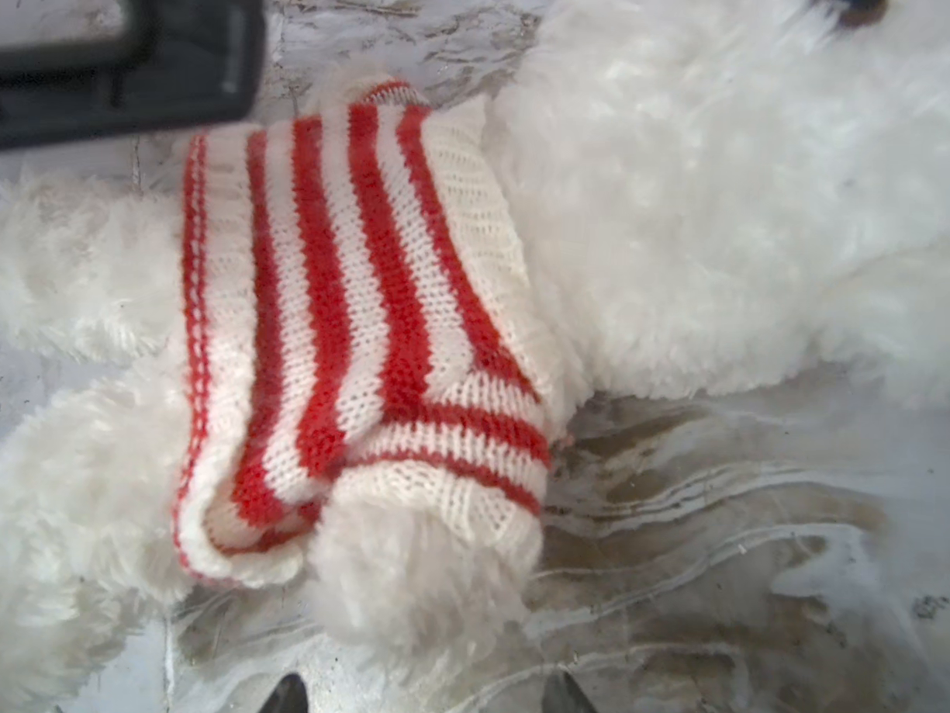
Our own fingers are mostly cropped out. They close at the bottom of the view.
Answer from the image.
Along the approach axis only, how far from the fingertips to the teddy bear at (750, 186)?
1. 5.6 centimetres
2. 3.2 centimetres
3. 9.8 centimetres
1
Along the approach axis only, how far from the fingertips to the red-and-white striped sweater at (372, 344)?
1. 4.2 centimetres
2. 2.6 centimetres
1
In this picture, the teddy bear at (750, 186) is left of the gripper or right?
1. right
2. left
1
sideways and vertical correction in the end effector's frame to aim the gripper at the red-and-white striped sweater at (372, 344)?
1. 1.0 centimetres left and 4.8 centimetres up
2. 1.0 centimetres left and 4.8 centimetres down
1
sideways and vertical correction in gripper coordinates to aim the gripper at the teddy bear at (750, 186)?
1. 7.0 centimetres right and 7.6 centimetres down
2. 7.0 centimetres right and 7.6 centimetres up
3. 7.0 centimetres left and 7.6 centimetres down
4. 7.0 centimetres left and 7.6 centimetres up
2
